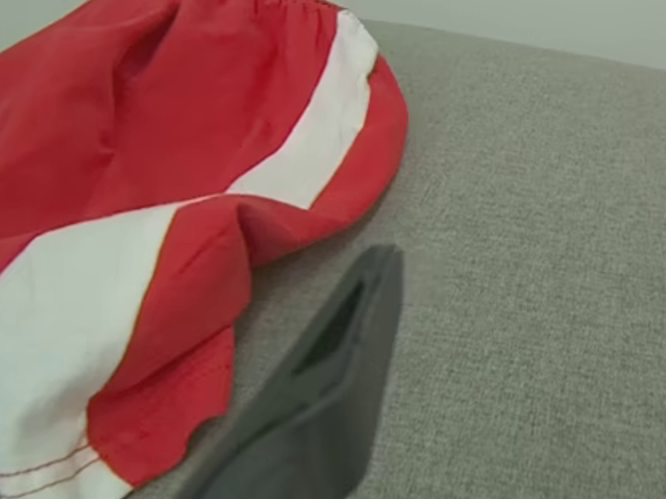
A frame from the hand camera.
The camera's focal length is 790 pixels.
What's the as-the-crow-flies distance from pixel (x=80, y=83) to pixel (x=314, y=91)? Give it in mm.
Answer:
Estimated: 94 millimeters.
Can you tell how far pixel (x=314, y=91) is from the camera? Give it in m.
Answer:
The depth is 0.340 meters.
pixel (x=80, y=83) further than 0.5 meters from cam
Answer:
No.
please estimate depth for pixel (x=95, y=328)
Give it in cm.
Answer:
It's 21.1 centimeters away.
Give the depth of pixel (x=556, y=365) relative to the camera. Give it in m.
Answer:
Pixel (x=556, y=365) sits about 0.228 meters away.
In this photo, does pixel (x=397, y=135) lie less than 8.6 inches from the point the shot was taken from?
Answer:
No.
